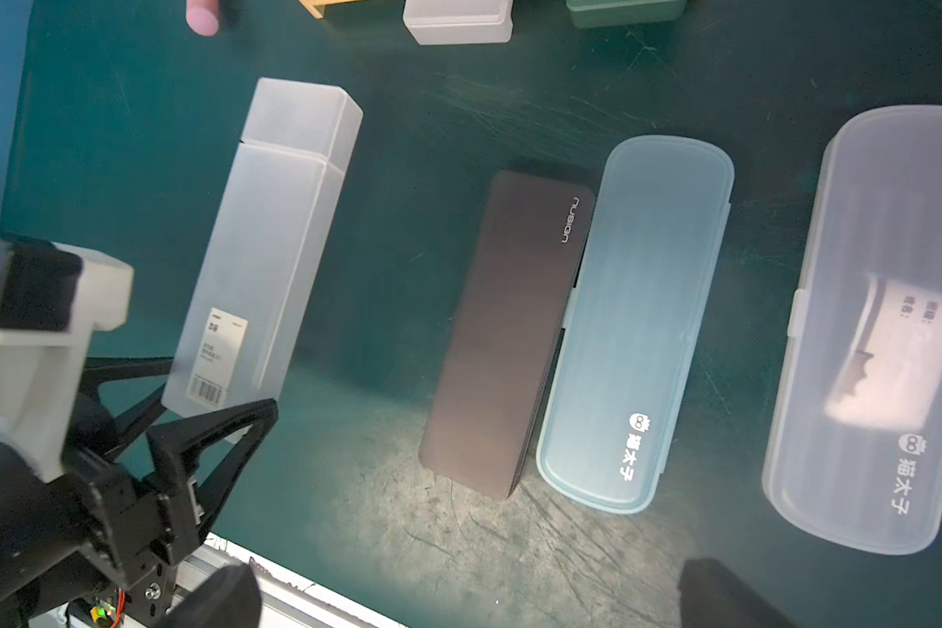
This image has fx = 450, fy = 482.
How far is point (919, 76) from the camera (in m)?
0.252
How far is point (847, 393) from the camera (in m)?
0.245
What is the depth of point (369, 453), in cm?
35.2
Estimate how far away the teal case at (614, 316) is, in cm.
26.1
